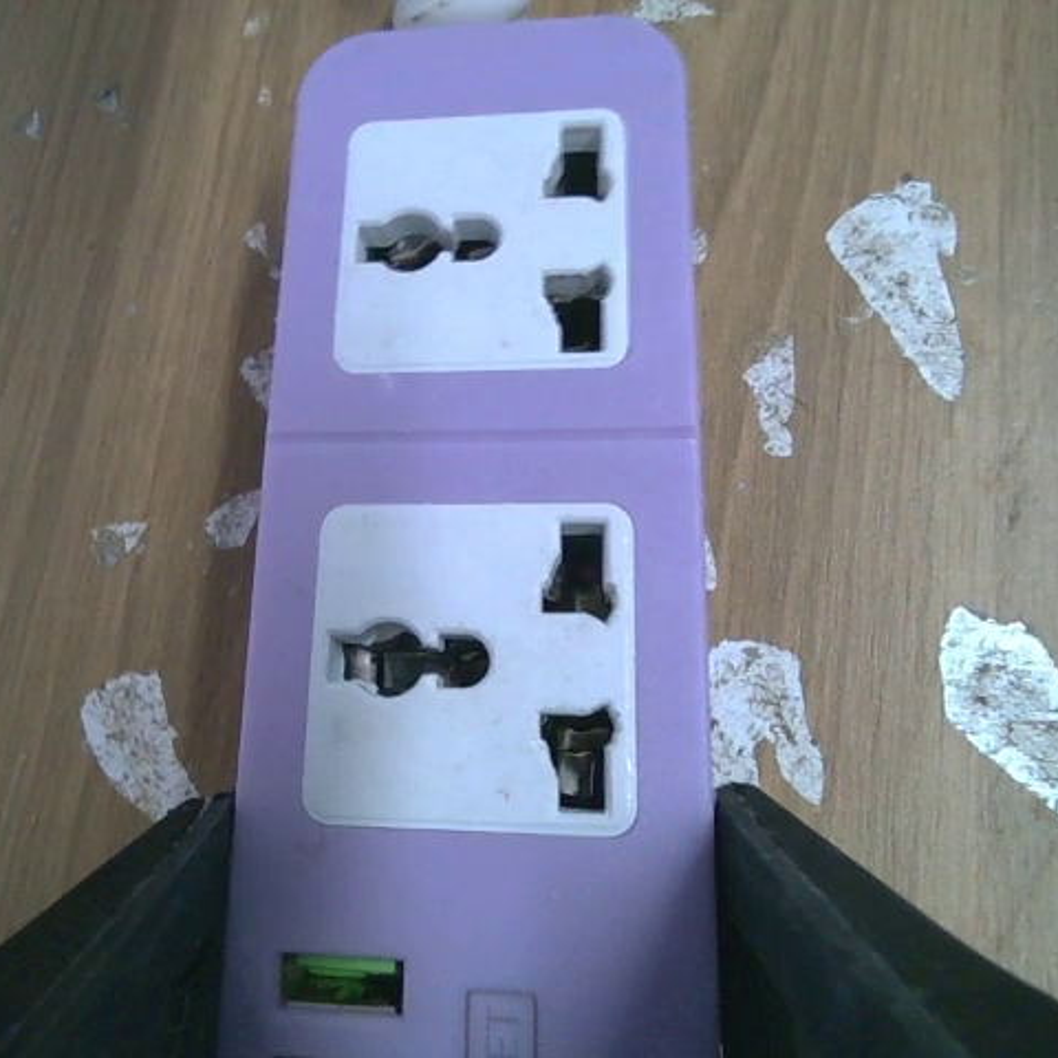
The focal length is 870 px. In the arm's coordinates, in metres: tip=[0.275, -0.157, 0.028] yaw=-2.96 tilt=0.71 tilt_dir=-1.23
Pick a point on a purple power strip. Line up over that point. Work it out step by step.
Purple power strip: pixel (543, 946)
Going straight down, the gripper lands at: (470, 848)
Gap right in the picture ≈ 0.008 m
Gap up in the picture ≈ -0.008 m
Picture right, in the arm's axes = (cos(yaw), sin(yaw)) = (cos(-2.96), sin(-2.96)) = (-0.984, -0.181)
Picture up, in the arm's axes = (-sin(yaw), cos(yaw)) = (0.181, -0.984)
Move = gap right × picture right + gap up × picture up = 0.008 × (-0.984, -0.181) + (-0.008) × (0.181, -0.984) = (-0.009, 0.006) m
New position = tip + move = (0.275, -0.157) + (-0.009, 0.006) = (0.266, -0.151) m
Length of the move = √((-0.009)² + 0.006²) = 0.011 m
Lined up before moving (within 0.02 m)? 0.011 < 0.02, so yes
